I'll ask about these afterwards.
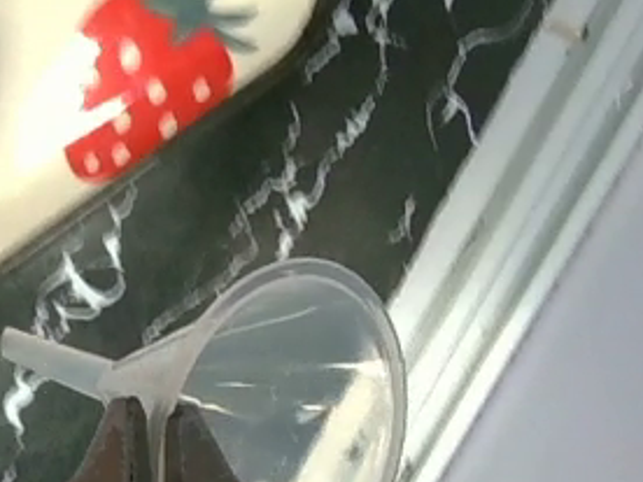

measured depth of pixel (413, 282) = 37.6 centimetres
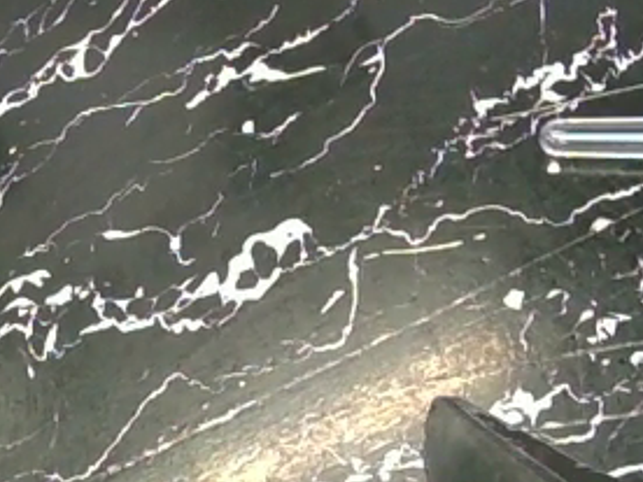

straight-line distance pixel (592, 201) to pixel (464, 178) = 4.5 centimetres
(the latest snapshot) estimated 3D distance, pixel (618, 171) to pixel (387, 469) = 12.5 centimetres
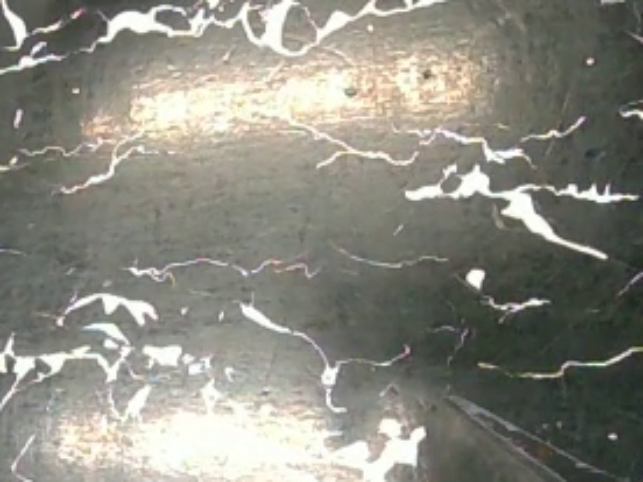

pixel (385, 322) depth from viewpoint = 31.3 centimetres
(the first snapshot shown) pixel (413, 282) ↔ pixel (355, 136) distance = 6.4 centimetres
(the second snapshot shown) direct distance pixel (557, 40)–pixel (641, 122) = 4.8 centimetres
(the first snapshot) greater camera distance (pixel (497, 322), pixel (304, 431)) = Pixel (497, 322)
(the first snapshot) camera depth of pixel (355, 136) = 35.9 centimetres
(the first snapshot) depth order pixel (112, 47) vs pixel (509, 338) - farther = Pixel (509, 338)
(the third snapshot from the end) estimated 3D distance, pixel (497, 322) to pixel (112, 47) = 18.8 centimetres
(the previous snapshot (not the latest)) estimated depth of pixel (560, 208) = 32.6 centimetres
